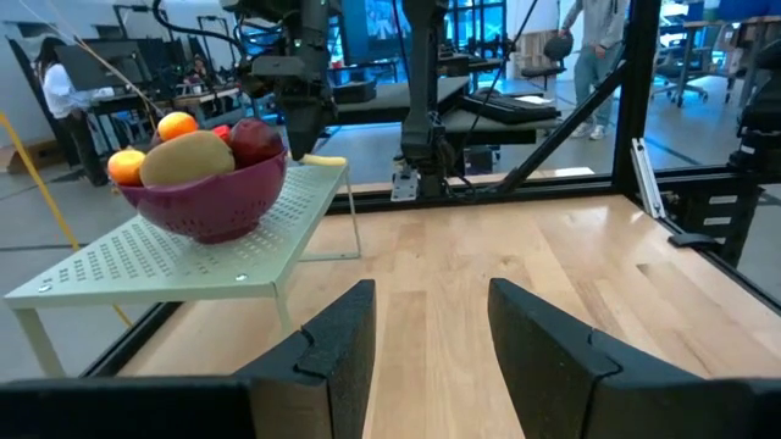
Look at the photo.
Nudging the dark red colander bowl at (210, 209) so it sits further from the image's vertical centre line means moving it which way, left or right?
A: left
B: right
A
Starting at the middle of the photo, does the path to the tan oval fruit at (193, 157) head away from or towards the right border?
A: towards
B: away from
B
